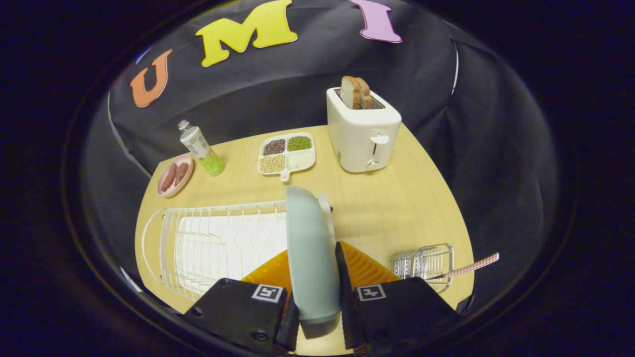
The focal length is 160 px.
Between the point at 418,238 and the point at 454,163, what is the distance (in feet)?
2.07

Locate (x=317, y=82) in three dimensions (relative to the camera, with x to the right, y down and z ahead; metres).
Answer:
(-0.015, -0.402, 0.451)

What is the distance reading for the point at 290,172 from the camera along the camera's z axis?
1.355ft

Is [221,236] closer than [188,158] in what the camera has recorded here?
Yes

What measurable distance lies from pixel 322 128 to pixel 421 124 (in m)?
0.54

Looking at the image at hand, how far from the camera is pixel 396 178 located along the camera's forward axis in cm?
38.8

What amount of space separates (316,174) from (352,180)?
92mm

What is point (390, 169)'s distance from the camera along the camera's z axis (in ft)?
1.34

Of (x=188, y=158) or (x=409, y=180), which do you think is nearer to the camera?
(x=409, y=180)

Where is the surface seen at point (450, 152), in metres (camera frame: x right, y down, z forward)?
(0.678, -0.180, 0.627)

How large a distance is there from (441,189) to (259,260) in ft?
1.59

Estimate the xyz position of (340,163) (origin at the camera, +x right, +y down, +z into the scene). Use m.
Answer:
(0.047, -0.057, 0.414)

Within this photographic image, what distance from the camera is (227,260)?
0.25 m

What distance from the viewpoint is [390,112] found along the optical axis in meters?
0.27

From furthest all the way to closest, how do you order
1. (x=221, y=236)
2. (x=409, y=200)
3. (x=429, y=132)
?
(x=429, y=132) → (x=409, y=200) → (x=221, y=236)

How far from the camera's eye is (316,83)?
0.46 metres

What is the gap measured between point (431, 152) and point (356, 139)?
79.5 cm

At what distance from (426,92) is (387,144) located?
20.78 inches

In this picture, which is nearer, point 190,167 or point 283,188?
point 283,188

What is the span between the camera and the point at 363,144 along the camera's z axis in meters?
0.31

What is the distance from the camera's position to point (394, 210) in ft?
1.09

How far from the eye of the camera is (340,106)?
0.30m

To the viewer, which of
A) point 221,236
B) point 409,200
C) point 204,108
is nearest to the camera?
point 221,236
